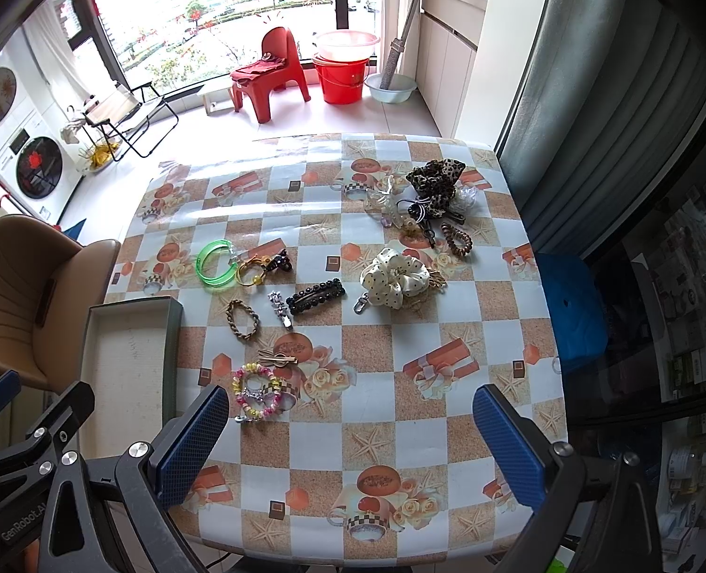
<question>Give me the range from the camera to the surface at (265,245).</question>
<answer>44.1 cm</answer>
<question>Give me the range from the camera to the surface at (152,152).</question>
<answer>150.3 cm</answer>
<question>Give me the range from the camera to the surface at (466,231).</question>
<answer>44.8 cm</answer>
